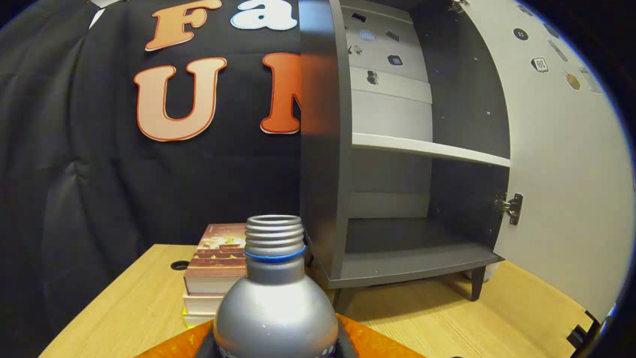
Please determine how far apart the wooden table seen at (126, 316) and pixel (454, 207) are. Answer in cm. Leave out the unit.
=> 77.0
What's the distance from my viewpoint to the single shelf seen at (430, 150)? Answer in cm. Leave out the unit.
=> 31.7
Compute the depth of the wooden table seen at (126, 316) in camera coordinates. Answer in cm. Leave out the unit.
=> 26.1
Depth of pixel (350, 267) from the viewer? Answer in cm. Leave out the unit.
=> 31.8
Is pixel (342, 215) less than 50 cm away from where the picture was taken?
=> Yes
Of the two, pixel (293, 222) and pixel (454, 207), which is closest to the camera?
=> pixel (293, 222)
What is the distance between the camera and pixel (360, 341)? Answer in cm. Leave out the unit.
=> 9.8
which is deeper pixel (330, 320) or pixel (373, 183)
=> pixel (373, 183)
